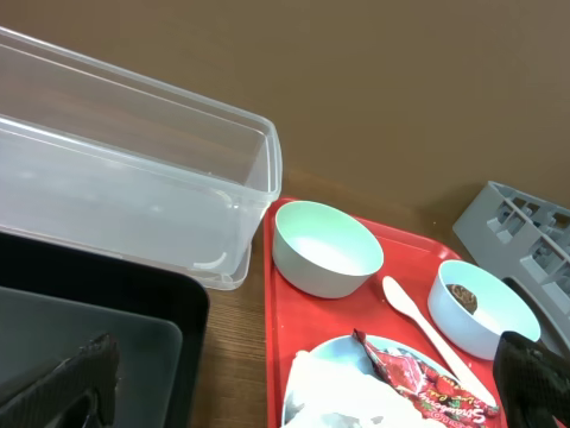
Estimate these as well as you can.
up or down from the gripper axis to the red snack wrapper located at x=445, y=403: down
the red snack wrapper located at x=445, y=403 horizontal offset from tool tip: right by 10.8 centimetres
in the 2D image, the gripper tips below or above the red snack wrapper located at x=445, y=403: above
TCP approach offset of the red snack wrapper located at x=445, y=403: 13.6 centimetres
